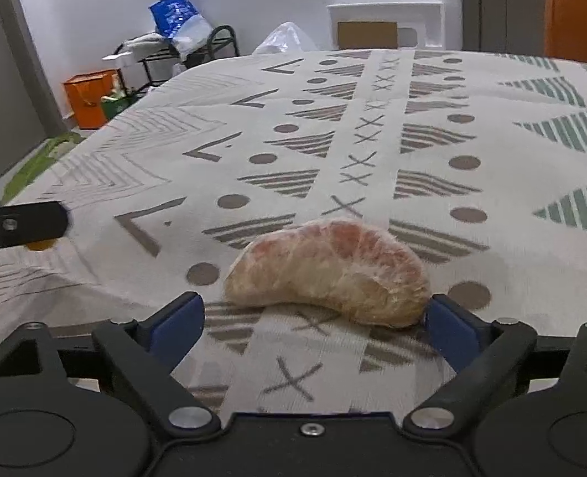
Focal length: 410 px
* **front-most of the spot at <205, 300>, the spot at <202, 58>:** The spot at <205, 300>.
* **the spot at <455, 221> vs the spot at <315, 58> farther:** The spot at <315, 58>.
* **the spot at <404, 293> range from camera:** 148 millimeters.
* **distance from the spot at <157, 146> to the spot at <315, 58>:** 199 millimeters.
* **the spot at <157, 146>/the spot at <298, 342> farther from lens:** The spot at <157, 146>.
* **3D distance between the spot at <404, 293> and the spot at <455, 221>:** 62 millimeters.
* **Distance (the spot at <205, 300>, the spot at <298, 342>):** 51 millimeters.
